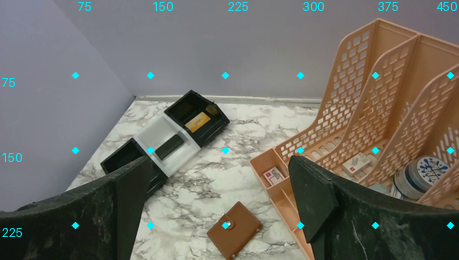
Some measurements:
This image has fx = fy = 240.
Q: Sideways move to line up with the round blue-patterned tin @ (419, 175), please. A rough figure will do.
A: It's 337 millimetres to the right.
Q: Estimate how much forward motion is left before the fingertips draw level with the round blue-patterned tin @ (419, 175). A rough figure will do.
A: About 114 millimetres, forward only.
